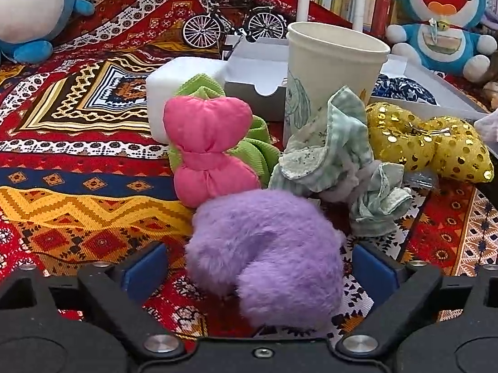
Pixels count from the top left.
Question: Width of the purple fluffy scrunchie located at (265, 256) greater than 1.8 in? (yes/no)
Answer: Yes.

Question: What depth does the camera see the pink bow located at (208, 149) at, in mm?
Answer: I'd say 168 mm.

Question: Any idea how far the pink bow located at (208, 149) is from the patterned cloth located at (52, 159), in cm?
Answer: My estimate is 13.8 cm.

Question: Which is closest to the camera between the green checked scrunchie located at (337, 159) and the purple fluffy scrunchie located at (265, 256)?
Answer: It's the purple fluffy scrunchie.

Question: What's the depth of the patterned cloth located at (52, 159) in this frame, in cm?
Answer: It's 21.7 cm away.

